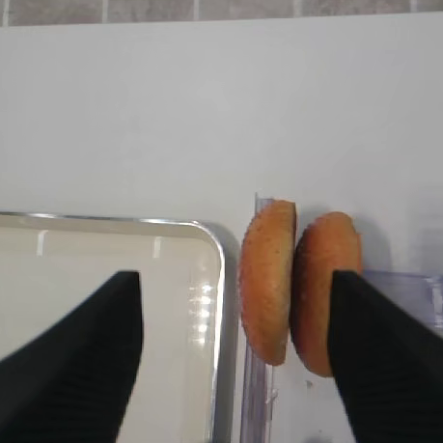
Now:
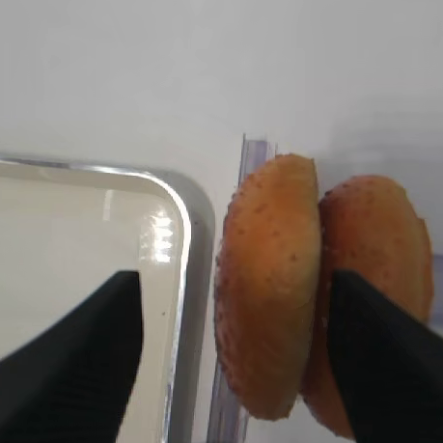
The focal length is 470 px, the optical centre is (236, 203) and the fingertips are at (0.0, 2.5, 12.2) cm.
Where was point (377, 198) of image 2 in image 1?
[332, 223]
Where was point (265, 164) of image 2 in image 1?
[265, 206]
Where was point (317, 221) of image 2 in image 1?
[291, 233]
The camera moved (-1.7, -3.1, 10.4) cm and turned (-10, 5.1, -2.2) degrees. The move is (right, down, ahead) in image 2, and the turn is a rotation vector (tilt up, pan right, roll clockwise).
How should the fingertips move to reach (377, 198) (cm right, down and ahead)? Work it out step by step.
Same point in image 1: (332, 223)
Lens distortion: small
Corrected for the turn = (332, 223) rotated by (10, -5.1, 2.2) degrees = (290, 144)
Shift in x = 290 − 377 = -87 px
Pixels from centre = 290 − 236 = 54 px
Depth = (focal length × move right − pixels from centre × move ahead) / shift = (470 × (-1.7) − 54 × 10.4) / (-87) = (-799 − 561.6) / (-87) = -1360.6 / (-87) = 15.6 cm
Right of the camera = (x − centre x) × depth / focal length = (377 − 236) × 15.6 / 470 = 4.7 cm
Down from the camera = (y − centre y) × depth / focal length = (198 − 203) × 15.6 / 470 = -0.2 cm
Offset = (right, down, depth) − fingertips = (4.7, -0.2, 15.6) − (0.0, 2.5, 12.2) = (4.7, -2.7, 3.4) cm
Between the fingers? no
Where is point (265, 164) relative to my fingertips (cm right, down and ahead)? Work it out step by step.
Same point in image 1: (265, 206)
Lens distortion: small
Corrected for the turn = (265, 206) rotated by (10, -5.1, 2.2) degrees = (225, 124)
Shift in x = 225 − 265 = -40 px
Pixels from centre = 225 − 236 = -11 px
Depth = (focal length × move right − pixels from centre × move ahead) / shift = (470 × (-1.7) − (-11) × 10.4) / (-40) = (-799 − (-114.4)) / (-40) = -684.6 / (-40) = 17.1 cm
Right of the camera = (x − centre x) × depth / focal length = (265 − 236) × 17.1 / 470 = 1.1 cm
Down from the camera = (y − centre y) × depth / focal length = (164 − 203) × 17.1 / 470 = -1.4 cm
Offset = (right, down, depth) − fingertips = (1.1, -1.4, 17.1) − (0.0, 2.5, 12.2) = (1.1, -3.9, 4.9) cm
Between the fingers? no
